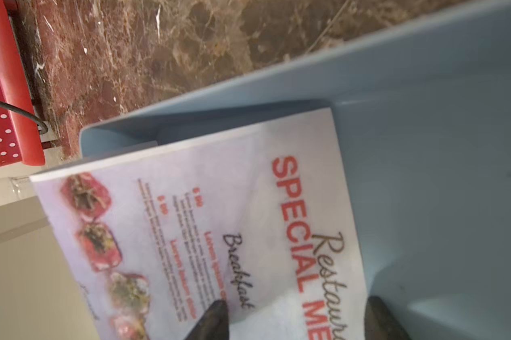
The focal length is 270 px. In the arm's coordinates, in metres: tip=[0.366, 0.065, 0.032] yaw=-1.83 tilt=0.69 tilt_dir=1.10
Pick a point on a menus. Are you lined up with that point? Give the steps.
Menus: at (188, 223)
Going straight down, the gripper lands at: (297, 313)
Gap right in the picture ≈ -0.032 m
Gap up in the picture ≈ 0.030 m
Picture right, in the arm's axes = (cos(yaw), sin(yaw)) = (cos(-1.83), sin(-1.83)) = (-0.256, -0.967)
Picture up, in the arm's axes = (-sin(yaw), cos(yaw)) = (0.967, -0.256)
Move = gap right * picture right + gap up * picture up = -0.032 * (-0.256, -0.967) + 0.030 * (0.967, -0.256) = (0.037, 0.023) m
New position = tip + move = (0.366, 0.065) + (0.037, 0.023) = (0.403, 0.088) m
Length of the move = sqrt(0.037^2 + 0.023^2) = 0.044 m
Lined up (within 0.02 m)? 0.044 >= 0.02, so no
